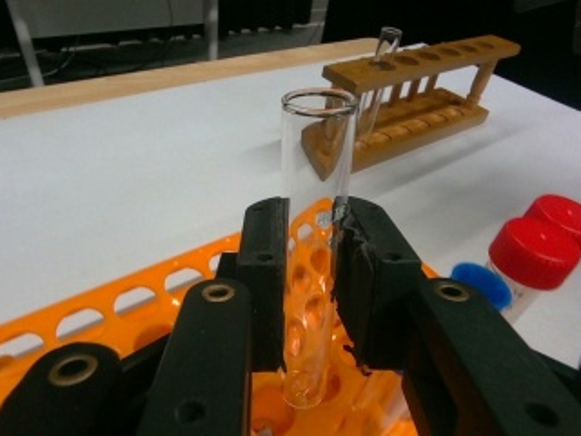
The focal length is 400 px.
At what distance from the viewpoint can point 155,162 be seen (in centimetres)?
32.0

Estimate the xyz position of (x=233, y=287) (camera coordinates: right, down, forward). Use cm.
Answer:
(-1.1, 1.3, 7.2)

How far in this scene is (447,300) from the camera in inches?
2.75

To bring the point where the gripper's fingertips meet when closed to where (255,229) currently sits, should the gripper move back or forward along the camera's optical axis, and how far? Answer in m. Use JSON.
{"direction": "back", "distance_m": 0.028}

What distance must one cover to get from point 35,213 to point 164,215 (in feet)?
0.282

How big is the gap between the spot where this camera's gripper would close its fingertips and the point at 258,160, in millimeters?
236

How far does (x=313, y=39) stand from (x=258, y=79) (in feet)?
7.603

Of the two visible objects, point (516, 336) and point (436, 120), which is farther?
point (436, 120)

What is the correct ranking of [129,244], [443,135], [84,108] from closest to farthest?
[129,244], [84,108], [443,135]

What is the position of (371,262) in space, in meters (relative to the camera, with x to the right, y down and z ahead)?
(0.015, 0.009, 0.076)

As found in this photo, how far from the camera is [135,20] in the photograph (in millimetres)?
1611

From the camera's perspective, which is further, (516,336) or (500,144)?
(500,144)

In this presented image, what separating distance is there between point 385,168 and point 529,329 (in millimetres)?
171

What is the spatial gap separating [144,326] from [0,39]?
216.9cm

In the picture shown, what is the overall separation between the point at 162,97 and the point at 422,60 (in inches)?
9.99

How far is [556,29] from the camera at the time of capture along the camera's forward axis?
0.905 m

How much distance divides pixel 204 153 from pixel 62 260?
0.148 meters

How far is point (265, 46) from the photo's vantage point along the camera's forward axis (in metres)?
2.357

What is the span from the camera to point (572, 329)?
0.824 feet

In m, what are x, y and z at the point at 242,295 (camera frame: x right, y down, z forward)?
(-0.009, 0.014, 0.070)

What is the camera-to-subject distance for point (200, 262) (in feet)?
0.606

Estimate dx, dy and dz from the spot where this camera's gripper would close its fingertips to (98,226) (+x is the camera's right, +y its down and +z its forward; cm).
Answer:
(-13.4, -0.2, 14.6)

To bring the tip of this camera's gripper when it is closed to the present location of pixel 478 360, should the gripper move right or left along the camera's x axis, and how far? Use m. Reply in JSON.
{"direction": "right", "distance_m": 0.021}

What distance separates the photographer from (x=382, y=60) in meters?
0.316

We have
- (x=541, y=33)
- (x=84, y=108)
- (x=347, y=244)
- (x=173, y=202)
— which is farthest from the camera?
(x=541, y=33)

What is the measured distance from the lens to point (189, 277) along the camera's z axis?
238 mm

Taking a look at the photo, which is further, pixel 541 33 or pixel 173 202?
pixel 541 33
